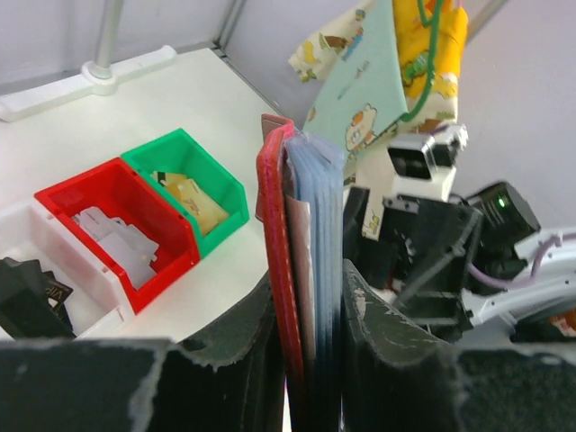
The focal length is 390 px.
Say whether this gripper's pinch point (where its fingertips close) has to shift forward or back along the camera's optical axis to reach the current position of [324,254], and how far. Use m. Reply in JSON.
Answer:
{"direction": "back", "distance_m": 0.065}

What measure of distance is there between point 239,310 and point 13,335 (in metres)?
0.460

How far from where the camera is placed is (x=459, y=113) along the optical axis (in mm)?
766

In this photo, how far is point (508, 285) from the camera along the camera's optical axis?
43.7 centimetres

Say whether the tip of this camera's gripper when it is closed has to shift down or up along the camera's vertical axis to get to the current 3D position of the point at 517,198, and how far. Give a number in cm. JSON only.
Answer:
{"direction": "up", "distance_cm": 3.6}

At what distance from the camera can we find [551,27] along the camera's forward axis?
62.1cm

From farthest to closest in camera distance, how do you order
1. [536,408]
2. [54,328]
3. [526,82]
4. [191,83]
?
[191,83] → [526,82] → [54,328] → [536,408]

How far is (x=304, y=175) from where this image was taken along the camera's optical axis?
0.079m

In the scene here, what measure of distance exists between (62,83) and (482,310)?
75.8 centimetres

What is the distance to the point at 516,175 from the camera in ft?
2.494

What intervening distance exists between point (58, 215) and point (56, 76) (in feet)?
1.149

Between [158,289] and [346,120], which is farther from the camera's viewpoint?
[346,120]

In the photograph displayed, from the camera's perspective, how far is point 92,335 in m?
0.453

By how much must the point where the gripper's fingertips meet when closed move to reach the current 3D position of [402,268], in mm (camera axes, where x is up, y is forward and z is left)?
(-32, 224, -103)

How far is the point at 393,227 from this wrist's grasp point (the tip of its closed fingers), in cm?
25.8

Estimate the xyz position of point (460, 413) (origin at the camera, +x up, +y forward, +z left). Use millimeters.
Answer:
(-18, 34, -16)

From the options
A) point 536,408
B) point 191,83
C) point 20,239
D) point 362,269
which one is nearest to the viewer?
point 536,408

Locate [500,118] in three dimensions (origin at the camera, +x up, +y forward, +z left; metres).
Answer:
(0.192, 0.727, -0.417)

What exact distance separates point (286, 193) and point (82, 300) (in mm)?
504

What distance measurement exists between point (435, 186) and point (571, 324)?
766 mm

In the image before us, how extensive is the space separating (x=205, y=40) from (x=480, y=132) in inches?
26.21

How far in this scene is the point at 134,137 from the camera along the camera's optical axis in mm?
687

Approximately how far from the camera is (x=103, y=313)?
503mm

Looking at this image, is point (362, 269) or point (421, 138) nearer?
point (421, 138)

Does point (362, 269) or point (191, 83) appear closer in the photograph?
point (362, 269)

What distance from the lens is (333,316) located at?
90mm

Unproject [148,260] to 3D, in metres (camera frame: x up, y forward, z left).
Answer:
(-0.062, 0.562, 0.193)
